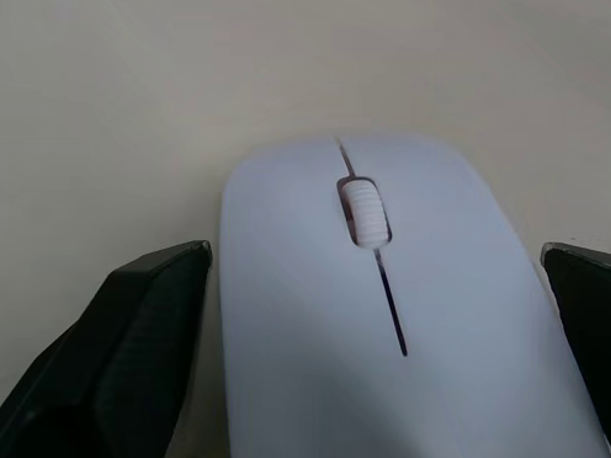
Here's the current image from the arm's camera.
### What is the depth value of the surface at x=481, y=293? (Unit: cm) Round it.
8 cm

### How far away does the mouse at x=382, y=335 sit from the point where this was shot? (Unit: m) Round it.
0.07 m

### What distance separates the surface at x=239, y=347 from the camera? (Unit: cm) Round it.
8 cm

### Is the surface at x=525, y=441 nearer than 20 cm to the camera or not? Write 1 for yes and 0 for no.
1

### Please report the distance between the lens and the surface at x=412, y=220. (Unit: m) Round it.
0.10 m

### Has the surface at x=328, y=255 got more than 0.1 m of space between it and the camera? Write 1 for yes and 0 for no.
0

